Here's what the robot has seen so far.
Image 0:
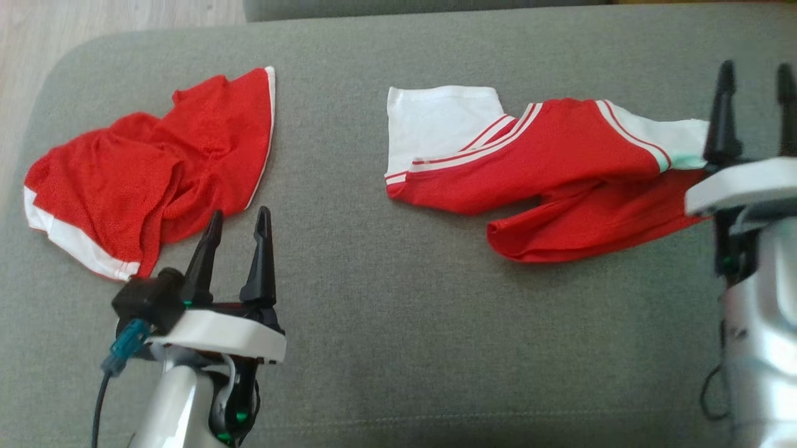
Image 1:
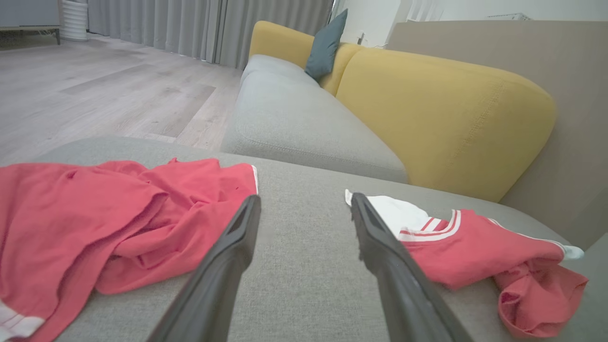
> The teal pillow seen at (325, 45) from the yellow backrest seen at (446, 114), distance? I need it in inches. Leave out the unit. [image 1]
52.8
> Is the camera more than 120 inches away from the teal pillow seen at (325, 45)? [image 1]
no
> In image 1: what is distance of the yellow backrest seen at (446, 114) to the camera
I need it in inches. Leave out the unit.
26.6
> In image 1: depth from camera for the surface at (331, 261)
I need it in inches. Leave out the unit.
9.8
